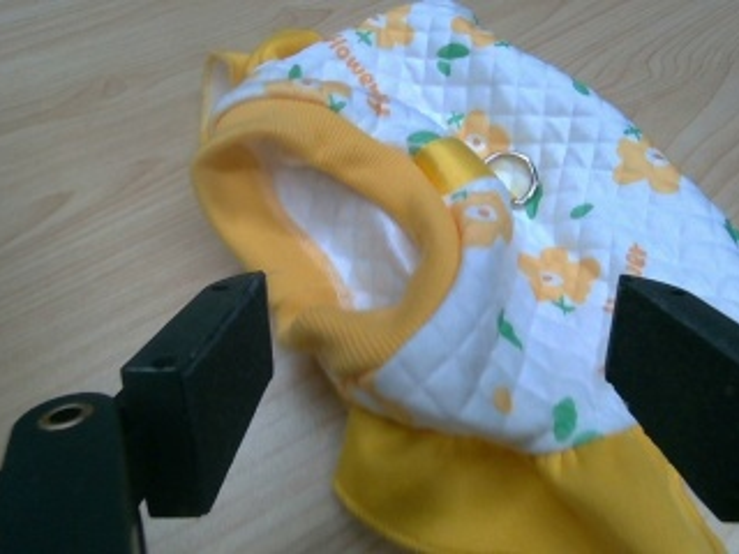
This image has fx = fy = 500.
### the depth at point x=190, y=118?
23.5 centimeters.

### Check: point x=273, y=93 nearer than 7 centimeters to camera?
Nope.

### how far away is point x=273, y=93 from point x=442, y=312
10.0 centimeters.

